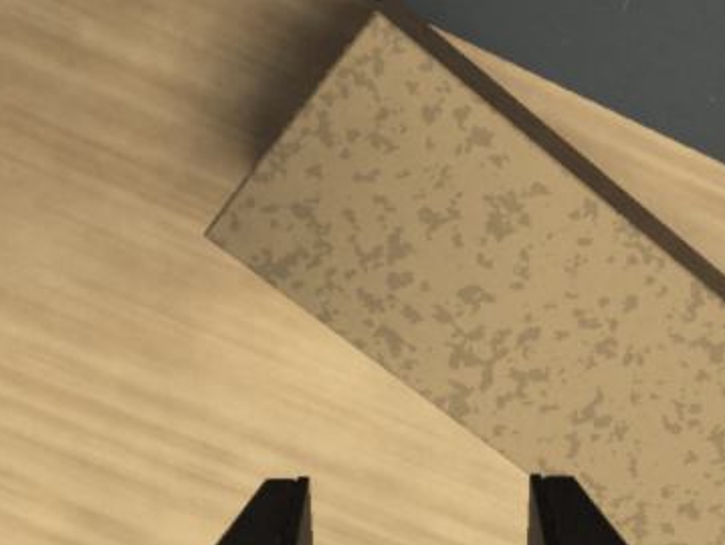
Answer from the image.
### From this vantage point, how far off is the spot at (364,130), in inches? Number only.
8.9

### What's the depth to the box at pixel (534,297), in inches? Number only.
9.3

### Tell me the distance from the viewpoint to the spot at (651,190). I need it in inches. Number only.
11.7

### I'm trying to tell which is farther from the camera, the spot at (625,382) or the spot at (546,51).
spot at (546,51)

### Estimate the camera's range to the spot at (180,140). I need it in inches. Number only.
11.9

### 24 inches — is the spot at (118,136) closer than that to the camera? (Y/N)
Y

### distance from the box at pixel (534,297) to the spot at (180,140), in inches? Number only.
4.9

### Let me check the distance from the spot at (364,130) to the spot at (546,51). I need it in inches. Number only.
3.4

